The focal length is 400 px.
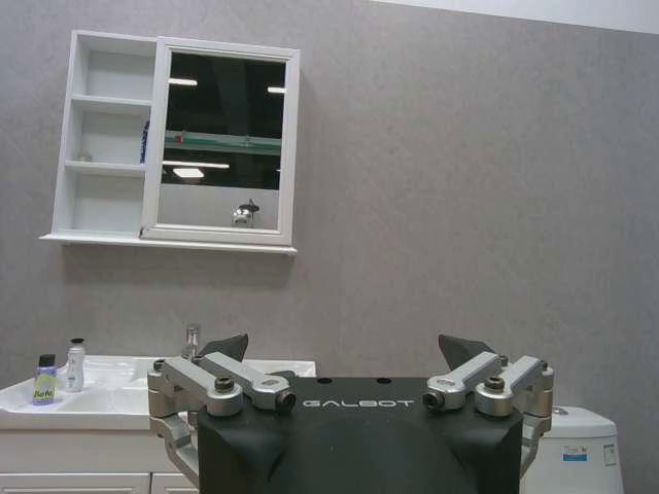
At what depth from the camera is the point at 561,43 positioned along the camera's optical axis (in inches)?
59.86

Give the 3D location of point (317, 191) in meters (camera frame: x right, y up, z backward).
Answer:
(-0.024, 0.202, -1.393)

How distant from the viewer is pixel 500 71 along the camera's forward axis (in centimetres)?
149.3

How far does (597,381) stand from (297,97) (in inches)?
57.51

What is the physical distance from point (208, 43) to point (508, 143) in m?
1.106

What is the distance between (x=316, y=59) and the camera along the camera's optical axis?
1.423 metres

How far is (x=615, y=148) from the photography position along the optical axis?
4.960 ft

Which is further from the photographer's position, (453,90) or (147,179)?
(453,90)

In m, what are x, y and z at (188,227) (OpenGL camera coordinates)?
(-0.417, 0.069, -1.236)

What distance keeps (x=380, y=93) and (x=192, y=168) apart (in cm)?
71.0

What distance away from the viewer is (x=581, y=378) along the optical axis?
4.716 ft

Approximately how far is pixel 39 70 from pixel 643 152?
2.185m

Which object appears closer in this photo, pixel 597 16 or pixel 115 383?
pixel 115 383

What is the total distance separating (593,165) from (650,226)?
1.045 feet

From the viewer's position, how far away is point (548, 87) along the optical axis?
1505 mm

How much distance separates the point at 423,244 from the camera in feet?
4.647

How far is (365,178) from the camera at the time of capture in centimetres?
141.3

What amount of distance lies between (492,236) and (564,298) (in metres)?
0.352

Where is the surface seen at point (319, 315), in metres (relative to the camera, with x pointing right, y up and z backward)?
(-0.017, -0.220, -1.363)

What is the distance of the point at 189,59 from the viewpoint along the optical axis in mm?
1305
